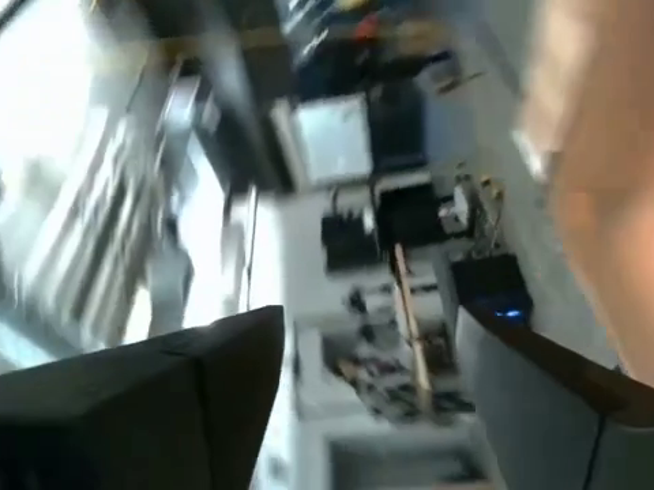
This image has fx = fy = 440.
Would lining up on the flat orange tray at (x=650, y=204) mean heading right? Yes
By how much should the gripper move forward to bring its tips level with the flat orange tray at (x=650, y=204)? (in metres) 0.134
